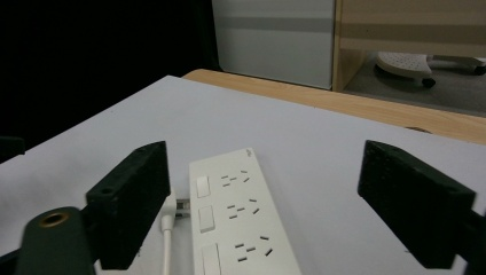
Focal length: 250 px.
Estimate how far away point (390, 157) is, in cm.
8.3
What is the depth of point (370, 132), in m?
0.346
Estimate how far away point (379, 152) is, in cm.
8.8
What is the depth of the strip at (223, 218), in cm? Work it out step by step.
Actual size ≈ 8.5 cm
Edges: (191, 223), (276, 210)
Size in the image = √((276 - 191)² + (223 - 210)²) = 86 px
Distance = focal length × actual size / size in the image = 250 × 8.5 / 86 = 24.7 cm
